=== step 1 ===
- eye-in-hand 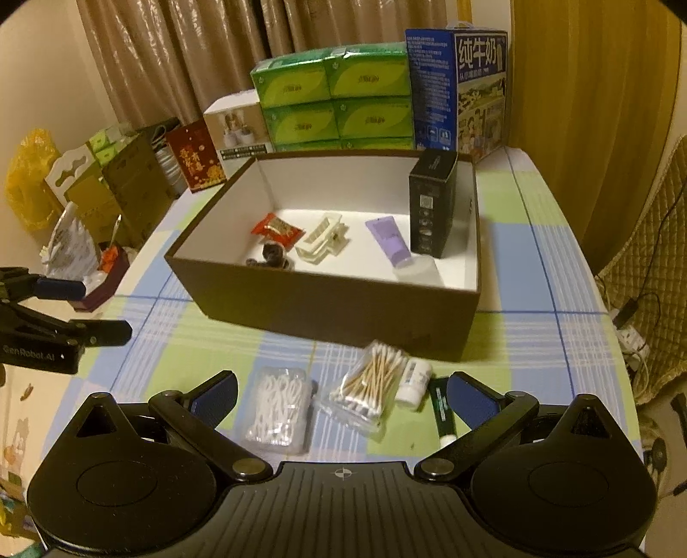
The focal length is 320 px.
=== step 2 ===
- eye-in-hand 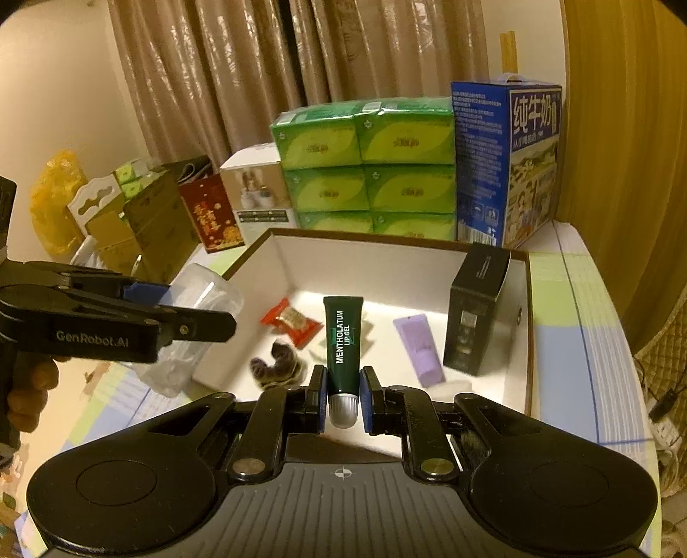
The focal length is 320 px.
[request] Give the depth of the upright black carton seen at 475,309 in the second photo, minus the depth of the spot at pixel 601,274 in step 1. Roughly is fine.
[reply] -46 cm
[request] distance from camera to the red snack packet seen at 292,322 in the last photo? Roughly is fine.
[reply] 41 cm
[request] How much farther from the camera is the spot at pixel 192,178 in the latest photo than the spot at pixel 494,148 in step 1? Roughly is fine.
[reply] 72 cm
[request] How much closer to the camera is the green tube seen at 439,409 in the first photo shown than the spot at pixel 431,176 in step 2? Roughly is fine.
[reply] 14 cm
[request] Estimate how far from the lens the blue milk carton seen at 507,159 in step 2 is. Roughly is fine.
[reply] 35 cm
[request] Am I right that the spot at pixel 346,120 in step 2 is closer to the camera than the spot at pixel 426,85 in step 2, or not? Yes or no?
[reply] Yes
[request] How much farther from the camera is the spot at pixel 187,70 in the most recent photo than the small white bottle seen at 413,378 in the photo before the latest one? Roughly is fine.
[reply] 83 cm
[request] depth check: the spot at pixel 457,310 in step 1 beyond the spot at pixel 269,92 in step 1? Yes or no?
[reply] No
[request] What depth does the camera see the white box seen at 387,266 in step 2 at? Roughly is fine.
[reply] 40 cm
